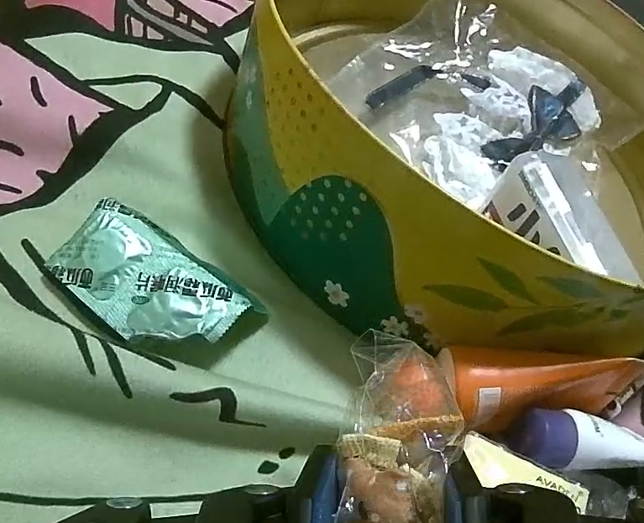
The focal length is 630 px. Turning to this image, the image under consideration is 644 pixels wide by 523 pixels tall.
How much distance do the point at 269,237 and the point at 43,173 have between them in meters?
0.10

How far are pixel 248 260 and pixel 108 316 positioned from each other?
0.07 m

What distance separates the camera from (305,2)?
344mm

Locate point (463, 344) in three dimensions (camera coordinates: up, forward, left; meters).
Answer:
(-0.030, 0.224, -0.052)

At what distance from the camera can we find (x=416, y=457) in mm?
130

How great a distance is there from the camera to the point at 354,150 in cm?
20.3

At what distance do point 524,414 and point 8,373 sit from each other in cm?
17.9

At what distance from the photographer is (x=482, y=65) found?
1.169 feet

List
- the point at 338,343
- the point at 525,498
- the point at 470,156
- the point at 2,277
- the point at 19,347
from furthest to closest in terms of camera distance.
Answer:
the point at 470,156
the point at 338,343
the point at 2,277
the point at 19,347
the point at 525,498

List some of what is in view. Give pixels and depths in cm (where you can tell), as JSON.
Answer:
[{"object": "purple-capped tube", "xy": [589, 446], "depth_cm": 21.1}, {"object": "green foil packet", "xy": [153, 278], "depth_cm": 20.5}, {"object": "small clear box", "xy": [556, 211]}, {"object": "lace bow", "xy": [522, 110]}, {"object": "round gold tin", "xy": [312, 202], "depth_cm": 22.8}, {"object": "orange tube", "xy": [531, 383], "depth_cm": 21.1}]

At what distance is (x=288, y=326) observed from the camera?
0.24 m

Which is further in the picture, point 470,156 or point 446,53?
point 446,53

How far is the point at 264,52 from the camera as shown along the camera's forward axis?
9.08 inches

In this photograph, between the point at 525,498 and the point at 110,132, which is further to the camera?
the point at 110,132

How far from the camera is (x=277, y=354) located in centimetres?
22.8

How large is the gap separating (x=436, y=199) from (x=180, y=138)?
139 millimetres

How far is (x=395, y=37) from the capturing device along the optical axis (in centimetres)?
35.7

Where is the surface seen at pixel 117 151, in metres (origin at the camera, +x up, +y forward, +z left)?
(0.048, 0.258, 0.089)
